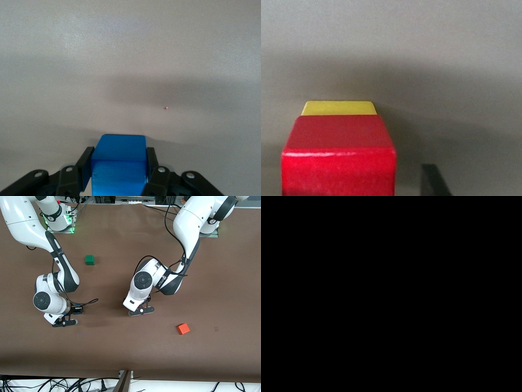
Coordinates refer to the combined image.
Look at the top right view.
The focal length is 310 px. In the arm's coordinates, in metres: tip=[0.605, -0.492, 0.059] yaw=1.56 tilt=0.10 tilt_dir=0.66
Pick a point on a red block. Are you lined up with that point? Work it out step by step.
Red block: at (339, 183)
Where the gripper would land: (339, 172)
Offset right in the picture ≈ 0.001 m
Offset up in the picture ≈ 0.009 m, after correcting for the viewing angle (in raw pixels, the point is below the landing spot)
Picture right, in the arm's axes = (cos(yaw), sin(yaw)) = (cos(1.56), sin(1.56)) = (0.011, 1.000)
Picture up, in the arm's axes = (-sin(yaw), cos(yaw)) = (-1.000, 0.011)
Move = offset right * picture right + offset up * picture up = 0.001 * (0.011, 1.000) + 0.009 * (-1.000, 0.011) = (-0.009, 0.001) m
Target = tip + move = (0.605, -0.492) + (-0.009, 0.001) = (0.596, -0.491) m
Distance to move = sqrt((-0.009)^2 + 0.001^2) = 0.009 m
Lined up (within 0.02 m)? 0.009 < 0.02, so yes
